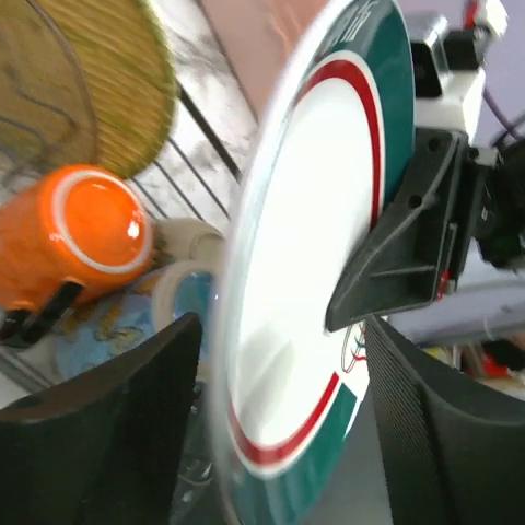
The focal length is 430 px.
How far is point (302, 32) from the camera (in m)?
0.57
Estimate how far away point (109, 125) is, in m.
0.31
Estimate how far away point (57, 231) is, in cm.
24.7
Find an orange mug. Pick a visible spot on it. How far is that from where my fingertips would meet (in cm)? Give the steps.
Where the fingertips would meet: pixel (282, 321), depth ≈ 14.9 cm
Orange mug: pixel (72, 237), depth ≈ 25.4 cm
Ahead = object depth - fingertip depth = 25.4 - 14.9 = 10.5 cm
Right of the fingertips ≈ -13.0 cm
Down from the fingertips ≈ -3.7 cm
Straight-line distance = √(ahead² + right² + down²) = √(10.5² + (-13.0)² + (-3.7)²) = 17.1 cm
